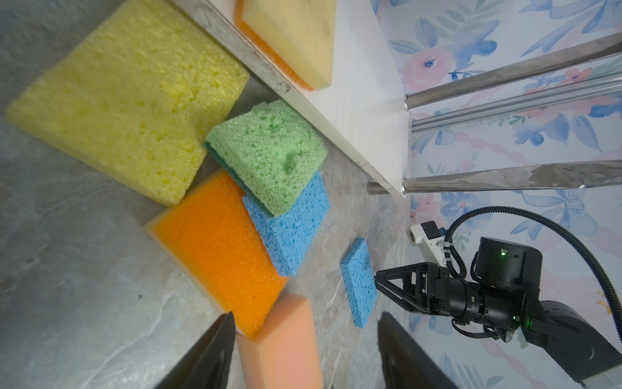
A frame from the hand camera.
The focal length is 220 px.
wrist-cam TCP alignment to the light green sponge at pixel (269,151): Left: 26 mm, up: 44 mm.
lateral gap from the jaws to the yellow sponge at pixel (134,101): Left: 95 mm.
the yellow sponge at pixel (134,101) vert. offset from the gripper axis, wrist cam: Up: 79 mm.
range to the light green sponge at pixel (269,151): 166 mm.
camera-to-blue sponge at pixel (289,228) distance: 192 mm.
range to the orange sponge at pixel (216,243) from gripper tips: 90 mm.
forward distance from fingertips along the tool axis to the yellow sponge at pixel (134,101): 73 mm.
